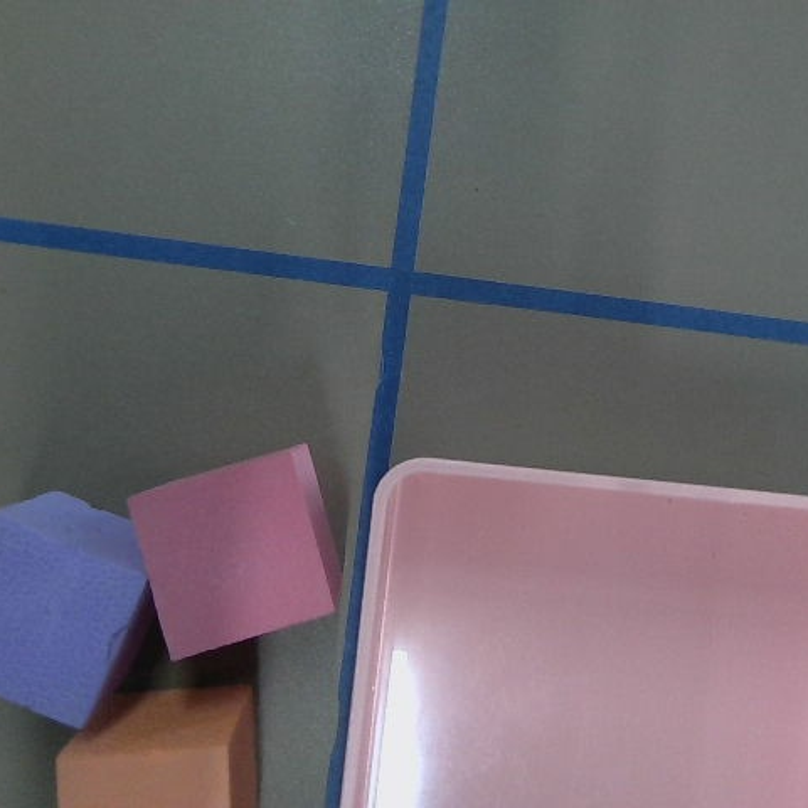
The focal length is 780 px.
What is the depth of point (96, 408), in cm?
32.9
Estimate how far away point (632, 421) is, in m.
0.34
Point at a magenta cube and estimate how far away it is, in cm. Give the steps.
Location: (239, 551)
Endpoints: (215, 470), (262, 634)
Size in pixels = sqrt((262 - 215)**2 + (634 - 470)**2) = 171 px
True size ~ 6.1 cm
Distance = focal length * true size / size in pixels = 780 * 6.1 / 171 = 27.8 cm
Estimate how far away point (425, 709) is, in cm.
33.6
